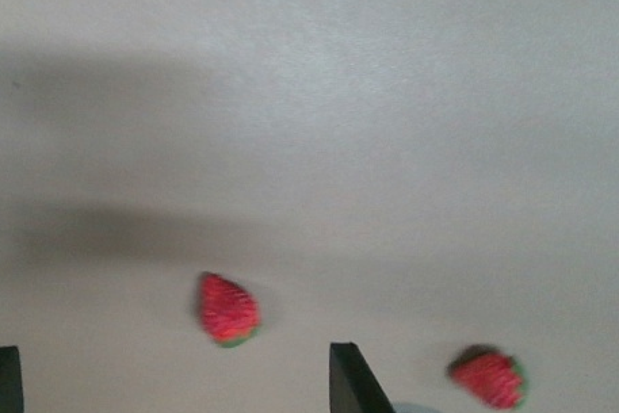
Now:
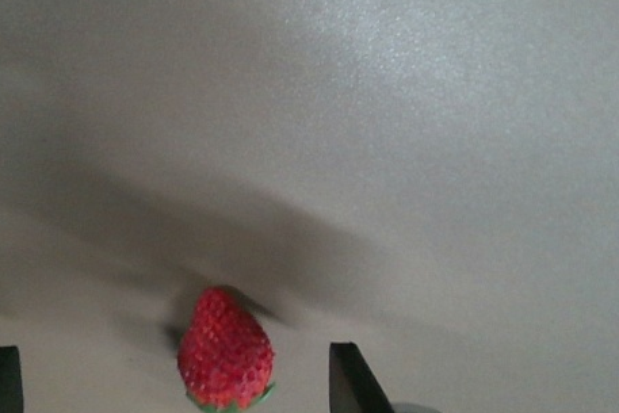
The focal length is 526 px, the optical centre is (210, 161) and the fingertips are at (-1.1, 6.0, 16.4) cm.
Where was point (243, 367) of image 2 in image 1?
[237, 311]
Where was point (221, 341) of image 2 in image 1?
[220, 300]
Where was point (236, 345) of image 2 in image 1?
[230, 299]
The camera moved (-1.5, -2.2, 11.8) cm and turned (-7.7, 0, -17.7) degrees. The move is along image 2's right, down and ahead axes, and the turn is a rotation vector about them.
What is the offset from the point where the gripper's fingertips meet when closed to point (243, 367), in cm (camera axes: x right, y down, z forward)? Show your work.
Same point in image 1: (237, 311)
Lens distortion: small
Without the rotation = (237, 311) rotated by (7.7, 0, 17.7) degrees = (201, 239)
Disparity in y = 239 - 367 = -128 px
Pixels from centre = 239 - 161 = 78 px
Depth = (focal length · move down - pixels from centre · move ahead) / disparity = (526 · (-2.2) - 78 · 11.8) / (-128) = (-1157.2 - 920.4) / (-128) = -2077.6 / (-128) = 16.2 cm
Right of the camera = (x - centre x) · depth / focal length = (243 - 210) · 16.2 / 526 = 1.0 cm
Down from the camera = (y - centre y) · depth / focal length = (367 - 161) · 16.2 / 526 = 6.3 cm
Offset = (right, down, depth) - fingertips = (1.0, 6.3, 16.2) - (-1.1, 6.0, 16.4) = (2.1, 0.3, -0.2) cm
If I closed now, would that point be between the fingertips? maybe
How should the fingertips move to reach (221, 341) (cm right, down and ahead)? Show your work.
Same point in image 1: (220, 300)
Lens distortion: small
Without the rotation = (220, 300) rotated by (7.7, 0, 17.7) degrees = (189, 224)
Disparity in y = 224 - 341 = -117 px
Pixels from centre = 224 - 161 = 63 px
Depth = (focal length · move down - pixels from centre · move ahead) / disparity = (526 · (-2.2) - 63 · 11.8) / (-117) = (-1157.2 - 743.4) / (-117) = -1900.6 / (-117) = 16.2 cm
Right of the camera = (x - centre x) · depth / focal length = (221 - 210) · 16.2 / 526 = 0.3 cm
Down from the camera = (y - centre y) · depth / focal length = (341 - 161) · 16.2 / 526 = 5.5 cm
Offset = (right, down, depth) - fingertips = (0.3, 5.5, 16.2) - (-1.1, 6.0, 16.4) = (1.4, -0.5, -0.2) cm
If I closed now, would that point be between the fingertips? yes
